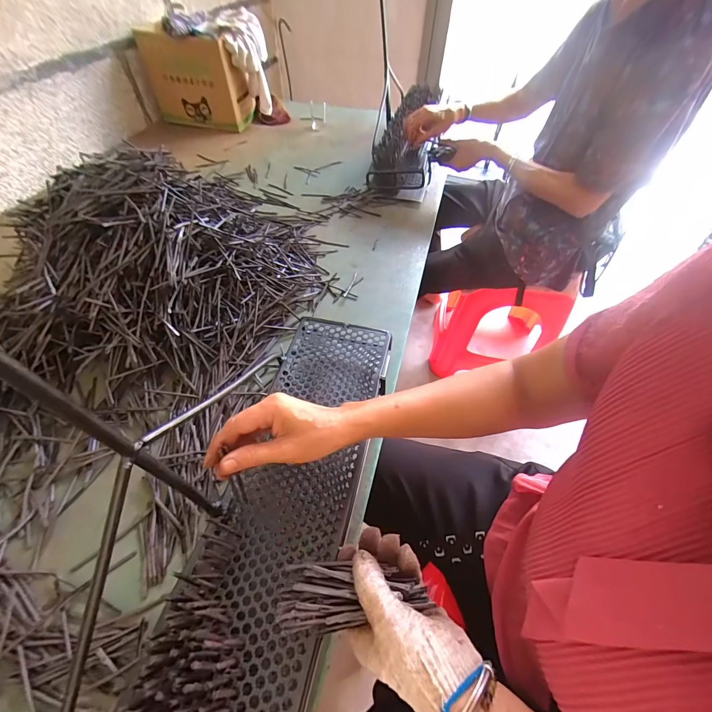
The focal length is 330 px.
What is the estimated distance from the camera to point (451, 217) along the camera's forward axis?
1180 millimetres

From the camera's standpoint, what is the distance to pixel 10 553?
0.40 m

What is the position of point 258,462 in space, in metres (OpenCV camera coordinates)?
(-0.088, 0.096, 0.302)

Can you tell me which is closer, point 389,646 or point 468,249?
point 389,646

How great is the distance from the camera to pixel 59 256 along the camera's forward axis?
0.54 metres

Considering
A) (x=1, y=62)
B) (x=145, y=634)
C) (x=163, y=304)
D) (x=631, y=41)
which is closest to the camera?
(x=145, y=634)

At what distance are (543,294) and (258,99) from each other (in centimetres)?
119.8

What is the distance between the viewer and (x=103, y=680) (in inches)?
12.85

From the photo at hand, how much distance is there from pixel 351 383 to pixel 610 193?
2.203 ft

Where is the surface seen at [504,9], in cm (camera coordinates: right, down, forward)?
(22.7, -53.0, 51.0)

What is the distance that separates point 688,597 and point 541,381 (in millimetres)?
186

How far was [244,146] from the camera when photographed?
112.1 cm

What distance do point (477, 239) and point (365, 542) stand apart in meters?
0.81

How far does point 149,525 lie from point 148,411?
0.554 ft

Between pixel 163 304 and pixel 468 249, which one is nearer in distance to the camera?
pixel 163 304

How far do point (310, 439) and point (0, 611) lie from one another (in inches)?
16.05

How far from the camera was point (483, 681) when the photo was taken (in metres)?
0.24

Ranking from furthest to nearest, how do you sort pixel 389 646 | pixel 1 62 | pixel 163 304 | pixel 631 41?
pixel 1 62 > pixel 631 41 > pixel 163 304 > pixel 389 646

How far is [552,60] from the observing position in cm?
75.7

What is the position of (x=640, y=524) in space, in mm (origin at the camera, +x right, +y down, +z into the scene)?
(182, 108, 214)

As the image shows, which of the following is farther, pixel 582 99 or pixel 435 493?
pixel 582 99

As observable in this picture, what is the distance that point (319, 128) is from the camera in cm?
120.5

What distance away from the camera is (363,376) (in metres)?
0.47
